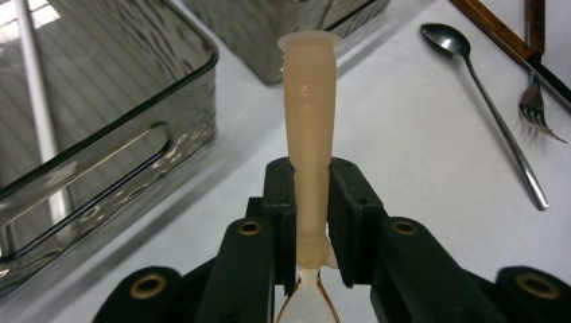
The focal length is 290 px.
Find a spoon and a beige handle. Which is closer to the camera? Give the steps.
Spoon: pixel (439, 32), depth ~ 26.0 cm
Beige handle: pixel (307, 46), depth ~ 8.0 cm
Depths: 8.0 < 26.0
Closer: beige handle
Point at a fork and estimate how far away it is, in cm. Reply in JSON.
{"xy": [532, 109], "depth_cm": 25.0}
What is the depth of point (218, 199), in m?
0.177
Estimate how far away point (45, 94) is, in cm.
17.7
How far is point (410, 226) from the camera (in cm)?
6.9
